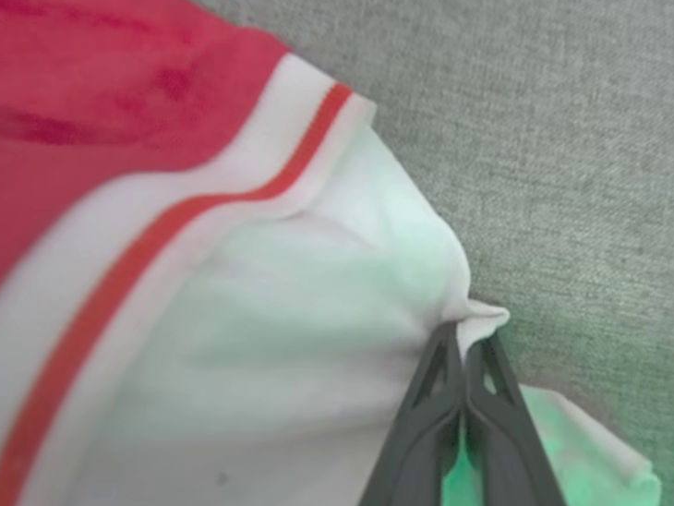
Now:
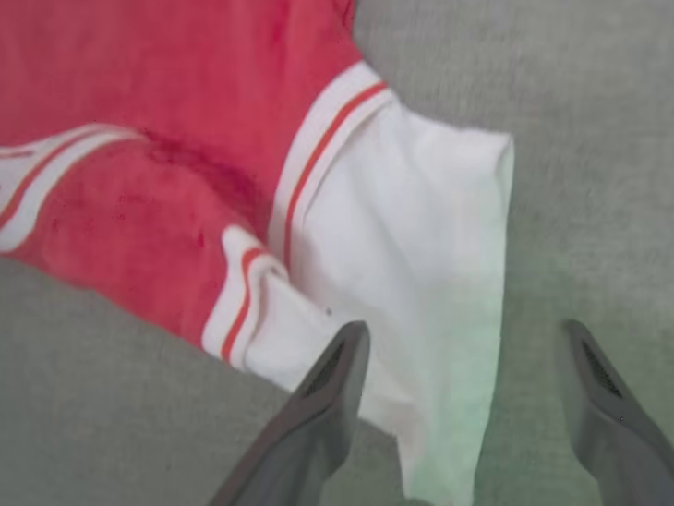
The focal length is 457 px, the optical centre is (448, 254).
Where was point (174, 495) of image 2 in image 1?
out of view
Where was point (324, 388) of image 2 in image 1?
on the gripper
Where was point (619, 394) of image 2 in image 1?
on the gripper
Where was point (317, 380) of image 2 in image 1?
on the gripper
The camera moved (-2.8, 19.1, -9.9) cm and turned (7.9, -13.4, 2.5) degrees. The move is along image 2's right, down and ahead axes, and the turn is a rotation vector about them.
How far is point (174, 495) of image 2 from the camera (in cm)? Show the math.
Match in image 1: out of view, so can't triangulate
Estimated depth: about 17.3 cm
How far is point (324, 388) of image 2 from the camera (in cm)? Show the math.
Match in image 1: it moves with the camera, so can't triangulate
Estimated depth: about 8.3 cm
